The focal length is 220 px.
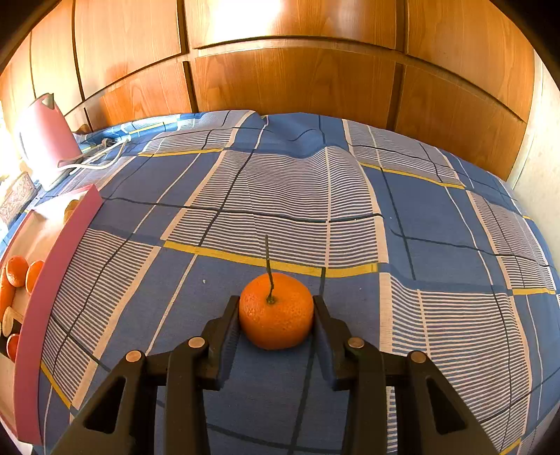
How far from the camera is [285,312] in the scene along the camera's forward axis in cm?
9.5

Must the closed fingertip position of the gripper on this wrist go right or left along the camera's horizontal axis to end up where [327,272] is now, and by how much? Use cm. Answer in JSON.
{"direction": "right", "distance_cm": 3.3}

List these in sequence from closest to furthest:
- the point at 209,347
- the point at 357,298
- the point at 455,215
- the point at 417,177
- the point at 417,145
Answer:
the point at 209,347
the point at 357,298
the point at 455,215
the point at 417,177
the point at 417,145

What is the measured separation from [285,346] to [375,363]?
0.047 meters

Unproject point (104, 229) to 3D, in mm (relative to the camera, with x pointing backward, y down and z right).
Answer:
(-174, -15, -180)

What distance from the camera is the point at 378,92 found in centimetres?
27.6

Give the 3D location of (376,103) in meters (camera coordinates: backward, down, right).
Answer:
(-0.293, -0.252, 0.181)

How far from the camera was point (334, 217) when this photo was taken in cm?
16.9

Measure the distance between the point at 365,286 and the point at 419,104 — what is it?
37.7cm

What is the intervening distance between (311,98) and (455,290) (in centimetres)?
36.2

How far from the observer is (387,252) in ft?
0.430

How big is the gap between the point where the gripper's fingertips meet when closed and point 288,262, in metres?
0.030

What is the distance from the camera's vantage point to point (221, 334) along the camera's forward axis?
0.084 metres

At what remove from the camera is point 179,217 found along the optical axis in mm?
183

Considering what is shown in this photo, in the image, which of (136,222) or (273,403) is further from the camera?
(136,222)

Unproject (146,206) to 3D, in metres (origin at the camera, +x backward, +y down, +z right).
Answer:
(-0.197, -0.040, -0.137)

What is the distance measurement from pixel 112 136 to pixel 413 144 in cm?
66.9

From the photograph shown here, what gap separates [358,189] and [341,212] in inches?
1.27

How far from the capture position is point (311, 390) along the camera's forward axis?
8.9 cm

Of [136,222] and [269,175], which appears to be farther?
[269,175]

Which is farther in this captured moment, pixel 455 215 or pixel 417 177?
pixel 417 177

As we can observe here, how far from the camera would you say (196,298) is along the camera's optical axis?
129mm

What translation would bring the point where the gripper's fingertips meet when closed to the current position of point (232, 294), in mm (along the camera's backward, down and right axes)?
(-2, -5, -28)

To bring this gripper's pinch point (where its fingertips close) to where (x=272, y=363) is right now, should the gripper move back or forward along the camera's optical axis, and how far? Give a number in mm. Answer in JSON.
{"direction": "back", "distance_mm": 28}

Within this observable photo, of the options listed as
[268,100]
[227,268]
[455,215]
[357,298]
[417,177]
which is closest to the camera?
[357,298]

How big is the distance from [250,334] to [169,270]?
84mm

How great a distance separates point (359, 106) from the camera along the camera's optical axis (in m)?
0.307
